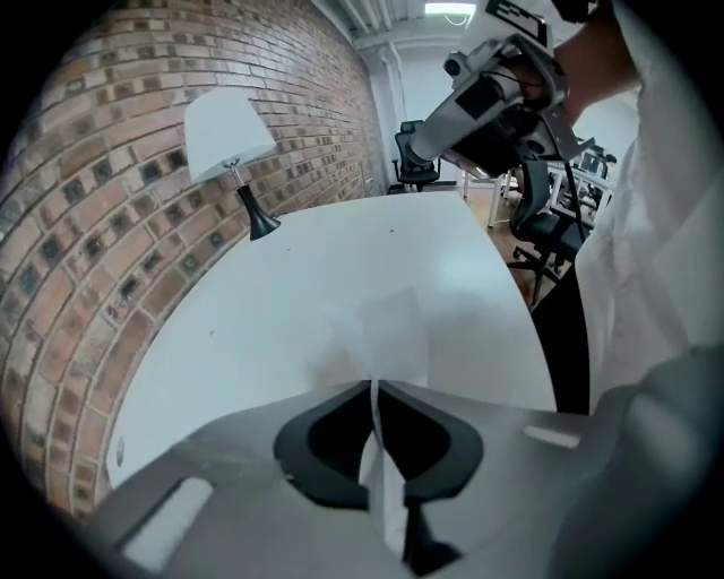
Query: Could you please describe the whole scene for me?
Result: A gripper with black fingertips holds a thin, white, tissue-like sheet over a white table beside a brick wall. A lamp with a white shade and a dark base stands on the table near the wall, and a person in white on the right has a hand on another grey device. Black office chairs and more desks can be seen in the background.
Query: Can you tell how much farther the camera is from the white table seen at (x=317, y=261) than from the thin white tissue seen at (x=385, y=334)? Report lengths in centimeters.
Result: 10 cm more distance.
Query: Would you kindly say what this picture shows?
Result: It shows a wide-angle view from a gripper pinching a thin white sheet above a white table in an office-like room with a brick wall, a lamp and a person at the right.
